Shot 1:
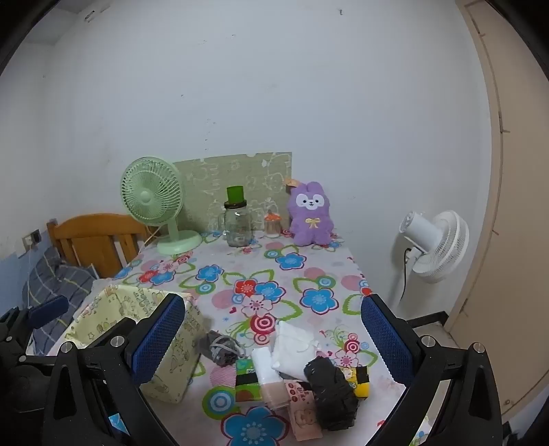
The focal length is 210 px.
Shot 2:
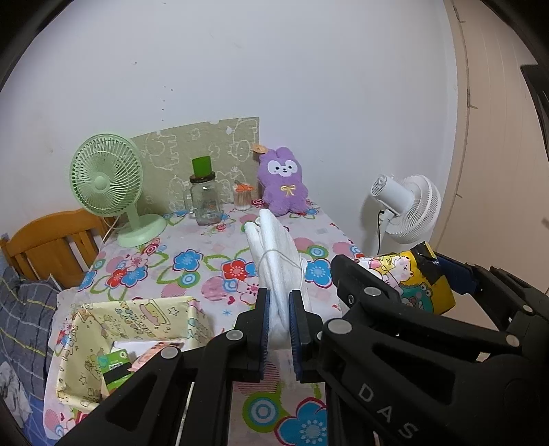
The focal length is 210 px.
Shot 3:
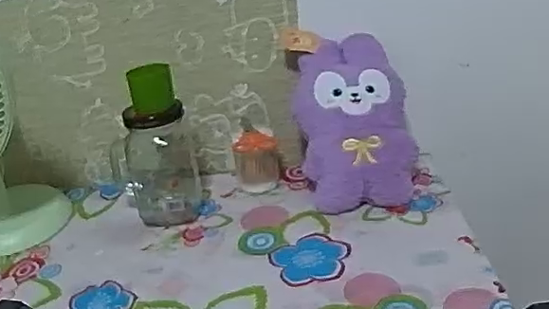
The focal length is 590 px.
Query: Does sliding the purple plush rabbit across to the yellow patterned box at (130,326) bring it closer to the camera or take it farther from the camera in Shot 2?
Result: closer
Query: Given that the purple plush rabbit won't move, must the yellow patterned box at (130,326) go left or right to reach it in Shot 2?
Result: right
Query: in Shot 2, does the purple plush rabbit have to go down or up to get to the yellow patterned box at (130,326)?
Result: down
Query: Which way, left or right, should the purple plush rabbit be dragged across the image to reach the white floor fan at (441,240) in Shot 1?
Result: right
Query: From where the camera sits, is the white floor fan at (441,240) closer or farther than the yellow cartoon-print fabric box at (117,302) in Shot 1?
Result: farther
